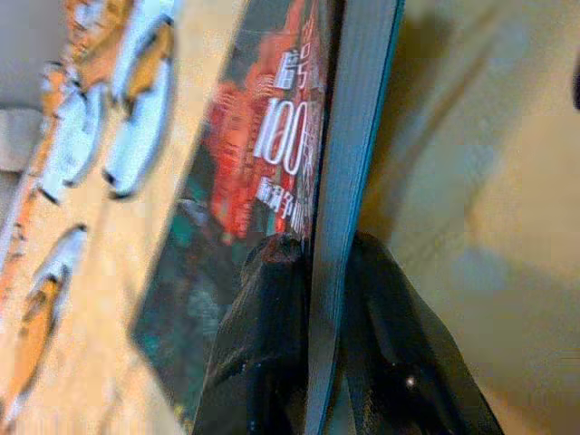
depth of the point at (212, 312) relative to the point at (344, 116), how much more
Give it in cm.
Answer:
6.1 cm behind.
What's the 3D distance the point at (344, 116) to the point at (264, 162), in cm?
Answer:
About 5.7 cm, straight-line.
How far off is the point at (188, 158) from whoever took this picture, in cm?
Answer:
About 19.2 cm.
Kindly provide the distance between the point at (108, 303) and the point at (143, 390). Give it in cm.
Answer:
Roughly 8.6 cm in a straight line.
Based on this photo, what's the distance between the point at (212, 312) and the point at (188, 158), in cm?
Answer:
Estimated: 8.7 cm.
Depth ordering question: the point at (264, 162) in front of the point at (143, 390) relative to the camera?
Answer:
yes
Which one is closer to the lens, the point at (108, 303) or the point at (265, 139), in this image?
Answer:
The point at (265, 139) is nearer the lens.
